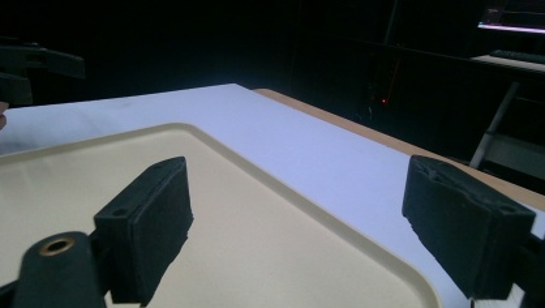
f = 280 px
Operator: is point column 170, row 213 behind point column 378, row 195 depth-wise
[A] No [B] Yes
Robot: [A]
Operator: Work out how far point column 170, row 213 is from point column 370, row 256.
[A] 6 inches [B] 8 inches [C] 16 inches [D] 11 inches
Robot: [B]
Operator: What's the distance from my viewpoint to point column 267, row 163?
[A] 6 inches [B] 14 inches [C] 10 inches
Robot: [B]
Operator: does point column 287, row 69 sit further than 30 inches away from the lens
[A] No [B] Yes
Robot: [B]
